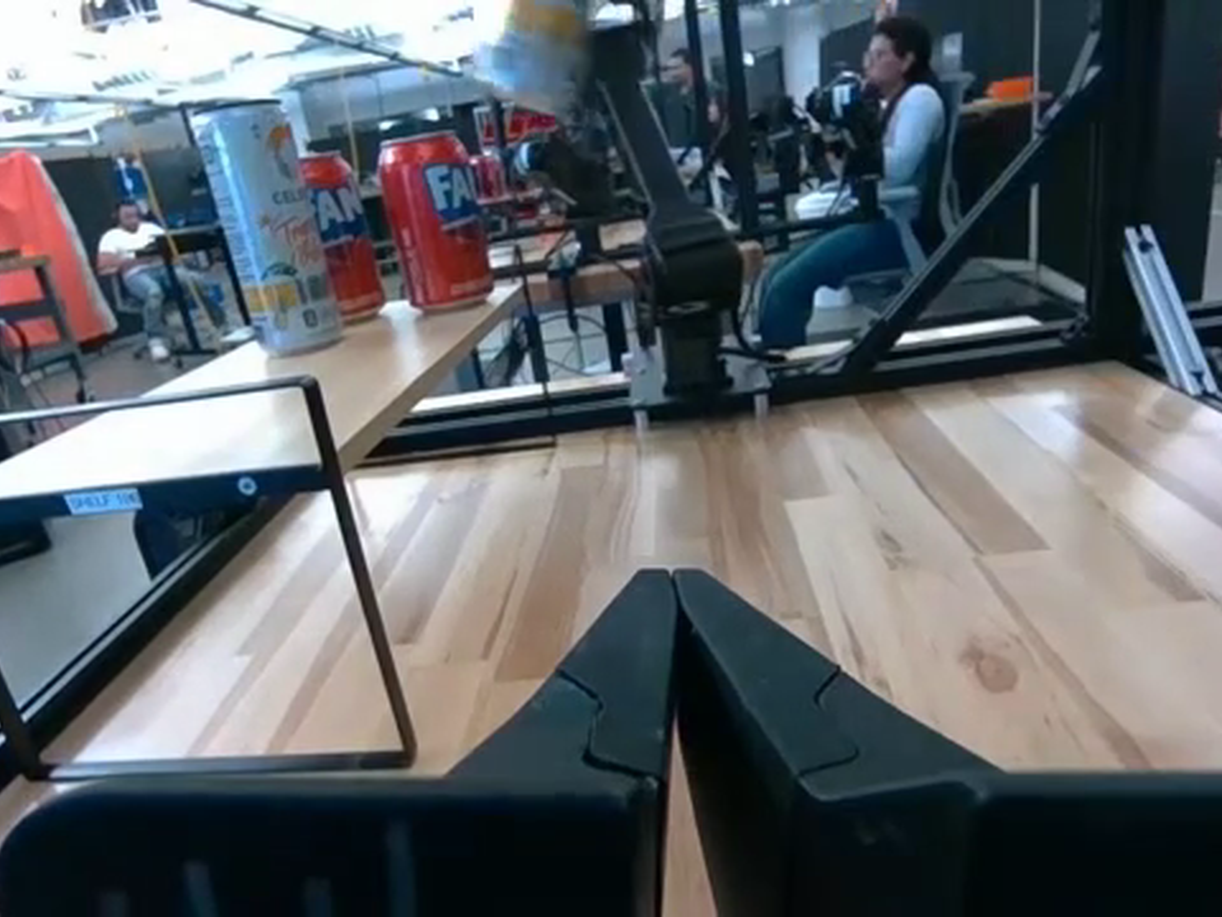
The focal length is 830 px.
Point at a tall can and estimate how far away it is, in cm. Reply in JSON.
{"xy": [428, 179], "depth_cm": 57.0}
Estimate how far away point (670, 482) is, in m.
0.628
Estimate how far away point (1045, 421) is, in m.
0.621
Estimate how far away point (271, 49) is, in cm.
386.5
